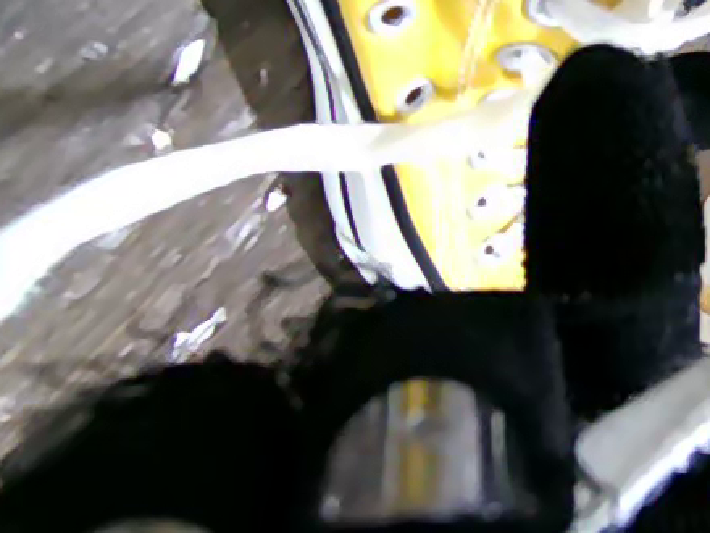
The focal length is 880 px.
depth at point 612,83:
9.1 cm.
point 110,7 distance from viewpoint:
16.8 cm.
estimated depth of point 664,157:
8.9 cm.
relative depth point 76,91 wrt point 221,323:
-7.2 cm.
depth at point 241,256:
23.7 cm.
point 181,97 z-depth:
19.3 cm.
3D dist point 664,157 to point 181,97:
12.6 cm.
